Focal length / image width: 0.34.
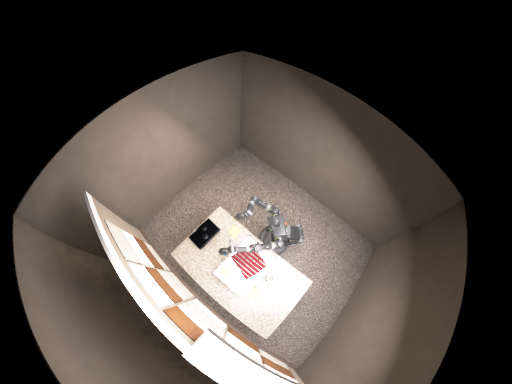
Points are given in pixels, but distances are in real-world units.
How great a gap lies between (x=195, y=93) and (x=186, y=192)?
1990 mm

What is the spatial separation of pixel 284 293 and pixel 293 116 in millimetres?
2589

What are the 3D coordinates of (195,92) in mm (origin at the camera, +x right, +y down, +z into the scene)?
(-876, -1441, 2105)

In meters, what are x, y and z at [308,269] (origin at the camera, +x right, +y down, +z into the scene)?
(0.954, 1.408, 2.817)

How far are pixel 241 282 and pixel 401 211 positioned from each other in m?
2.706

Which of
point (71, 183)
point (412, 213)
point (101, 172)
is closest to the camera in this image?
point (71, 183)

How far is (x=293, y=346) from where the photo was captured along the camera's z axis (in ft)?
6.824

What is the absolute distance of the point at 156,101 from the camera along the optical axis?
67.20 inches

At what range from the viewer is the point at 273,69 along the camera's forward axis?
2110 mm

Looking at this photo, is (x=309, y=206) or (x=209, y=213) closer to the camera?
(x=209, y=213)

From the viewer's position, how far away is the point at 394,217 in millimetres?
2290

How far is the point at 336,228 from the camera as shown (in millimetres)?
3253

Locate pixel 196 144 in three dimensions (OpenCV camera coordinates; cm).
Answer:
(-106.8, -85.2, 289.0)

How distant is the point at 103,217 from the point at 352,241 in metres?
4.060

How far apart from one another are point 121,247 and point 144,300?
55.9cm

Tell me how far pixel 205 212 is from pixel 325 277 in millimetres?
2594

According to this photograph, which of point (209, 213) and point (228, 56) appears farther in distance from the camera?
point (209, 213)

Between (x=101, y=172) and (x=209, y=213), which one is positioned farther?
(x=209, y=213)

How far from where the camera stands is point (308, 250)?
2996 millimetres

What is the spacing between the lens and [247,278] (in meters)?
1.986

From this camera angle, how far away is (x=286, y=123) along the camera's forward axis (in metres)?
2.730

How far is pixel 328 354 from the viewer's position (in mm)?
1654

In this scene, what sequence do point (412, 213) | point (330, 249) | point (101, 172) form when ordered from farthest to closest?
1. point (330, 249)
2. point (412, 213)
3. point (101, 172)
